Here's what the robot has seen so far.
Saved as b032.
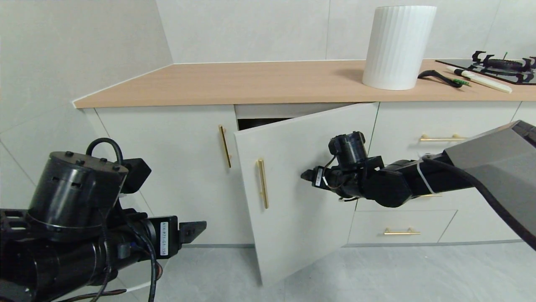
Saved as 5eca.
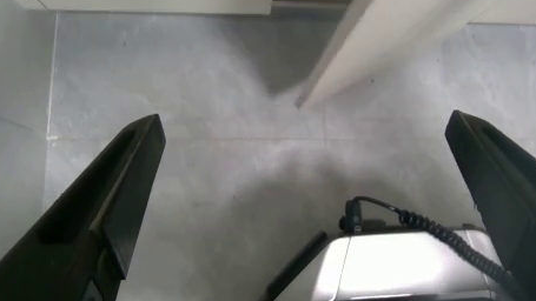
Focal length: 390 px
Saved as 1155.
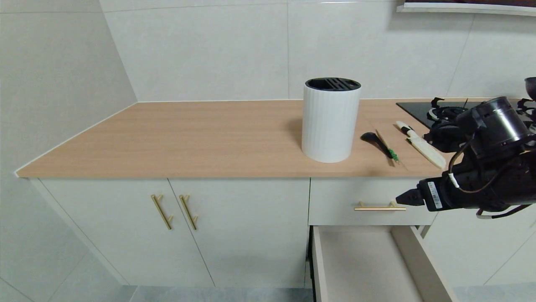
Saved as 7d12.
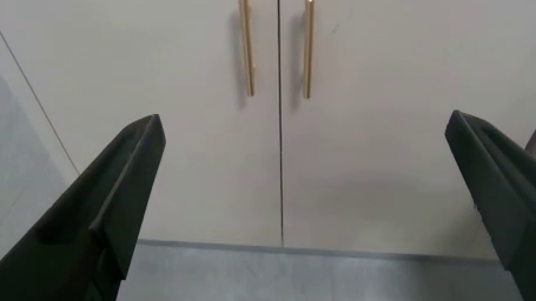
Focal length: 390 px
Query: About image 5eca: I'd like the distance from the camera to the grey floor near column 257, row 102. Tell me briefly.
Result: Its depth is about 0.791m.
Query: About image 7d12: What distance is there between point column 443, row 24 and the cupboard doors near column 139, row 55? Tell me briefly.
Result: Straight line: 0.409m.
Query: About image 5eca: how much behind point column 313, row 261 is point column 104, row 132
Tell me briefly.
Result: Approximately 0.214m.
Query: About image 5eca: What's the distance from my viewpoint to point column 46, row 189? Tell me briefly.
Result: Estimated at 0.732m.
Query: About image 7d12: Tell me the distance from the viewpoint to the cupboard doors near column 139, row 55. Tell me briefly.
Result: I'd say 0.545m.
